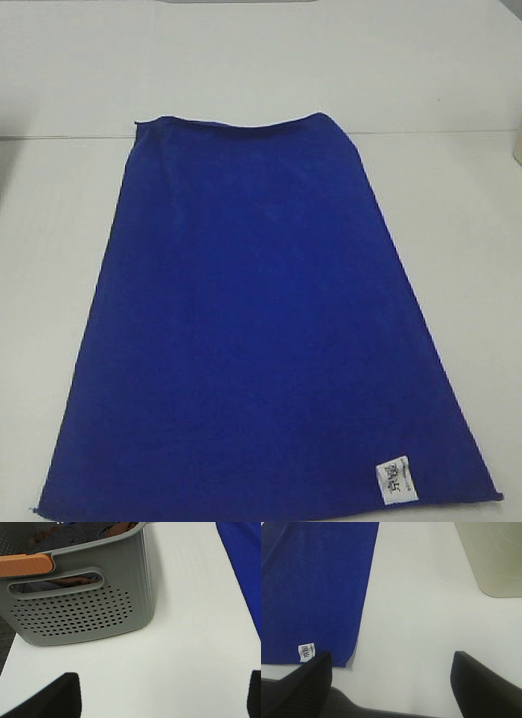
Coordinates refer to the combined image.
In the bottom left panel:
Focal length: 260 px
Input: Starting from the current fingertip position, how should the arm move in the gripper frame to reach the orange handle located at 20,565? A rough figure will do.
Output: 6 inches to the left; 1 inch up; 8 inches forward
